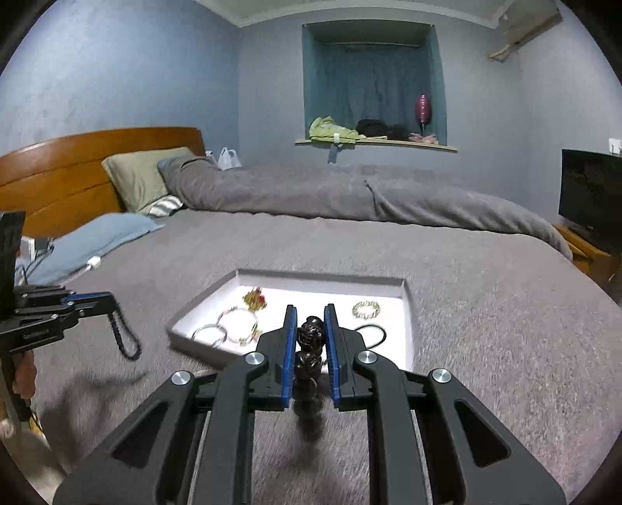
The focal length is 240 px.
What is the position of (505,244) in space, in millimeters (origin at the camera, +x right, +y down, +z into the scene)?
(570, -28, 514)

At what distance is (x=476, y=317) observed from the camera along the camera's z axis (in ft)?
0.91

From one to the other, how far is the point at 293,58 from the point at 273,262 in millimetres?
2510

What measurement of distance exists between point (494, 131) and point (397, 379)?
2.71 meters

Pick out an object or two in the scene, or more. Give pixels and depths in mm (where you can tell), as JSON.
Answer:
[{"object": "gold bracelet", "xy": [366, 310]}, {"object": "rolled grey duvet", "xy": [350, 194], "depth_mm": 815}, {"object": "shallow white tray", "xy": [323, 281], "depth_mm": 379}, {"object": "black bead bracelet", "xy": [308, 361]}, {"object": "small dark bead chain", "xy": [124, 334]}]

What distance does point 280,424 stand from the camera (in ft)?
0.56

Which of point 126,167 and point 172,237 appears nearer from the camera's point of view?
point 172,237

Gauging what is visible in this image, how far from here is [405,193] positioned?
0.76 meters

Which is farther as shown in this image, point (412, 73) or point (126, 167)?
point (412, 73)

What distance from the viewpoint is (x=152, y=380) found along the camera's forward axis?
0.21m

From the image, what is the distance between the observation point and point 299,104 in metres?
2.11

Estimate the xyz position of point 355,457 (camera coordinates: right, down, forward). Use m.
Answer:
(0.038, 0.158, 0.135)

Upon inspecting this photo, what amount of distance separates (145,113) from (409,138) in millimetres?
2482

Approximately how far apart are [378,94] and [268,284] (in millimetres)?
2934

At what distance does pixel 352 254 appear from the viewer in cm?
53.3

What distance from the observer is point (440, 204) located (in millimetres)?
697

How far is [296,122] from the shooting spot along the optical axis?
7.209 feet
